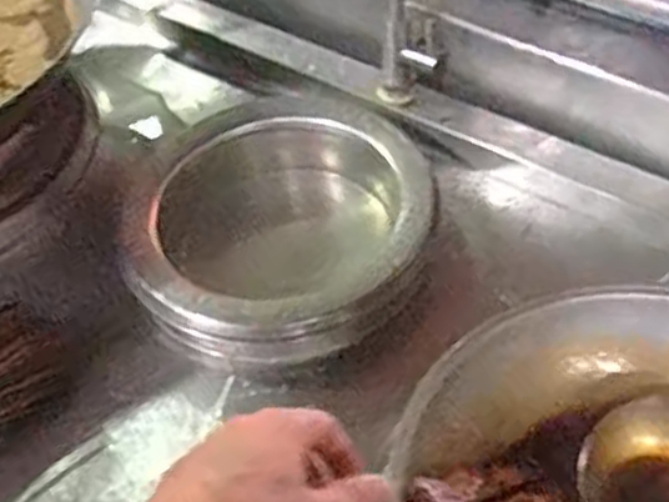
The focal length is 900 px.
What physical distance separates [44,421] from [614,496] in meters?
0.479

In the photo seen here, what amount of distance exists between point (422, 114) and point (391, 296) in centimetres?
24.6

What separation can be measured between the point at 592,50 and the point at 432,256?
0.272 metres

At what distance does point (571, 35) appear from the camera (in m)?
0.886

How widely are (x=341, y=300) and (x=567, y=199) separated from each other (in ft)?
0.874

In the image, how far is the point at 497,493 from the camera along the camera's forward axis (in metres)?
0.605

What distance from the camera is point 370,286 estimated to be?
0.783m

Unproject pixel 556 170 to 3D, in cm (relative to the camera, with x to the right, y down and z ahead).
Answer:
(22.2, -8.0, 89.3)

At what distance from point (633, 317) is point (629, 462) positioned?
3.98 inches

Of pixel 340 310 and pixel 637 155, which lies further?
pixel 637 155

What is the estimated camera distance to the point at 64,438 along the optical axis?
2.652 ft

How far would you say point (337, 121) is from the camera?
2.987 feet

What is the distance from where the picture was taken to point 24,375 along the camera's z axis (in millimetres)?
760

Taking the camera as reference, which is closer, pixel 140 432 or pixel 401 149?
pixel 140 432

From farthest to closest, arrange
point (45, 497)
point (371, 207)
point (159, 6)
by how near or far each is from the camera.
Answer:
point (159, 6) → point (371, 207) → point (45, 497)

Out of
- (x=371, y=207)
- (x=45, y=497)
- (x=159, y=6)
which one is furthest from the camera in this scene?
(x=159, y=6)

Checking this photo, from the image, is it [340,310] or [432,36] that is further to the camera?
[432,36]

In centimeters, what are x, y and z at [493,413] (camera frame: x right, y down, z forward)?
(11.4, 11.6, 65.1)

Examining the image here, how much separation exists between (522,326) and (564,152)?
12.07 inches

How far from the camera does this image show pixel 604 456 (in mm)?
639

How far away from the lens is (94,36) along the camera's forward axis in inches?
42.95

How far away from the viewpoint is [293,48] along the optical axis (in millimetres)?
1118

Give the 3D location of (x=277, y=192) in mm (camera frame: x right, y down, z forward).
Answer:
(-58, -60, 928)
